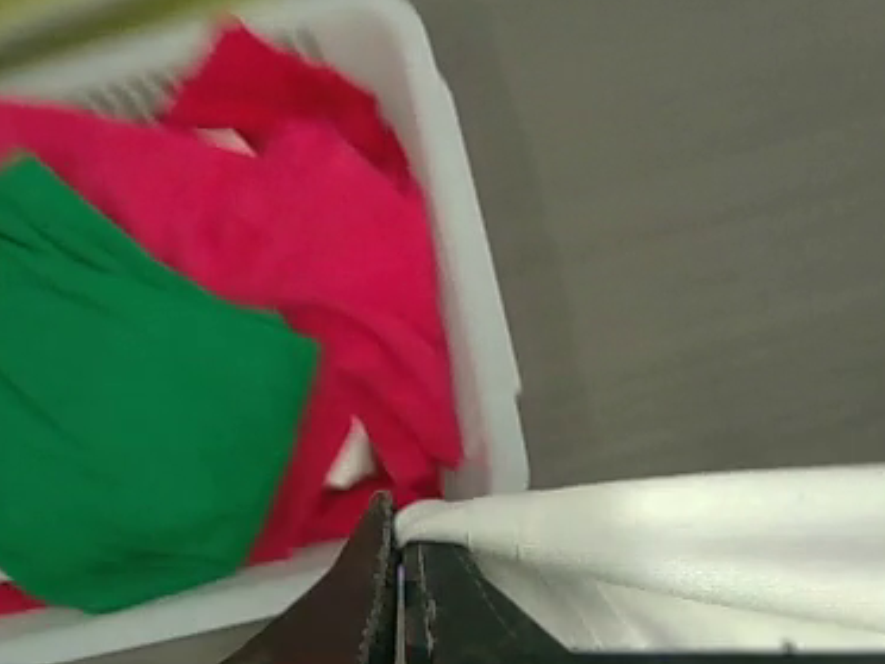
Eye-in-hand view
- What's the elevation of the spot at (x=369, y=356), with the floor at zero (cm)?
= 7.7
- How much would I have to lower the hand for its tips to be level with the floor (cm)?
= 31.1
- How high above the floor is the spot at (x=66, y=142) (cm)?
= 10.2
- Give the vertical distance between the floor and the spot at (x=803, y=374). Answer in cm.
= 0.0
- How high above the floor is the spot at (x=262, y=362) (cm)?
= 10.0
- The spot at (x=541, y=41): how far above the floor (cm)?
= 0.0
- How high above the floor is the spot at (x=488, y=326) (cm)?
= 10.4
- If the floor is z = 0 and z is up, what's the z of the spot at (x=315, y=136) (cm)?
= 10.0
